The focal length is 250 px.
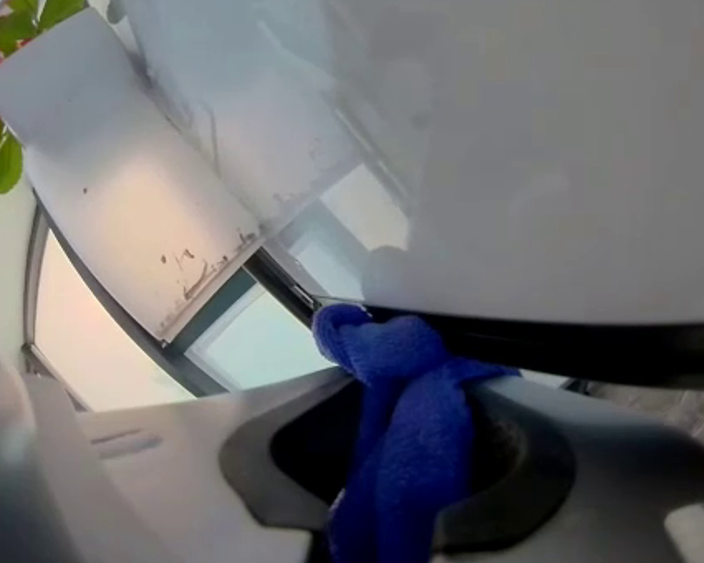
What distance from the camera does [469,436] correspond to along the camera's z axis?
0.244ft

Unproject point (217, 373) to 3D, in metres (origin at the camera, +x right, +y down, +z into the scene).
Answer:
(-0.561, 0.390, 1.012)

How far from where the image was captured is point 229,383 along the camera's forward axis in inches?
40.91

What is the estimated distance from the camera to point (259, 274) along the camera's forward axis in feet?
0.611

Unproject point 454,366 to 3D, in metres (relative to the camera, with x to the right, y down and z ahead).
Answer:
(0.037, 0.033, 0.087)

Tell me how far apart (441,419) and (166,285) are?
4.22 inches

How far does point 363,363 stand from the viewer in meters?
0.093

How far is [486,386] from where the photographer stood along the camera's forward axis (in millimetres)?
79

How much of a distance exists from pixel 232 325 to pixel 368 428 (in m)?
0.894

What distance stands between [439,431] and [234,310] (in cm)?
87.8

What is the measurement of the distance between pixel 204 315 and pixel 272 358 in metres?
0.285

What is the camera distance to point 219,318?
2.807 feet

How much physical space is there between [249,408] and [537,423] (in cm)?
8.4

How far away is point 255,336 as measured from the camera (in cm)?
89.8

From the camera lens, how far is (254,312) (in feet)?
2.771

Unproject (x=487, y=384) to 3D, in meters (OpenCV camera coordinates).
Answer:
(0.047, 0.039, 0.080)

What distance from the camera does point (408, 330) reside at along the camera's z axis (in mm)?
95
